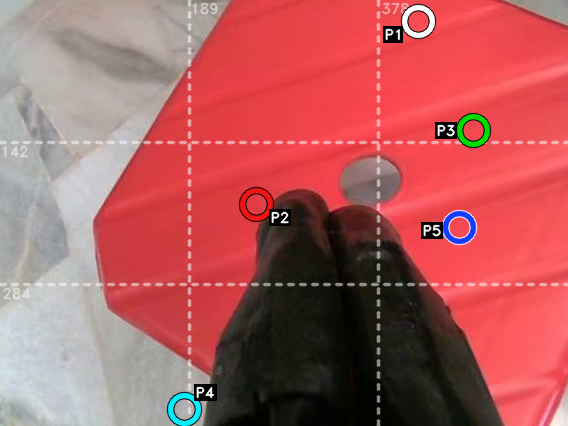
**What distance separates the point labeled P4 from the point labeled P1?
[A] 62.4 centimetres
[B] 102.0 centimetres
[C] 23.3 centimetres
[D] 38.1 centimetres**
A

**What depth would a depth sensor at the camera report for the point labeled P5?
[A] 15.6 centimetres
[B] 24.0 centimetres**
B

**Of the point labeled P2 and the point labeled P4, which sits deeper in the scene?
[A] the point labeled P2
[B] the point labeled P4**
B

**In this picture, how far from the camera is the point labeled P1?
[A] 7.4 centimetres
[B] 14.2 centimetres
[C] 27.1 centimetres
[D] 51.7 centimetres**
C

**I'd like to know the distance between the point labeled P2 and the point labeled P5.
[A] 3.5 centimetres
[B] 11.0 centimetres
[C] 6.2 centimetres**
B

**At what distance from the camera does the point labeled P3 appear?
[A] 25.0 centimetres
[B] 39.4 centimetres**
A

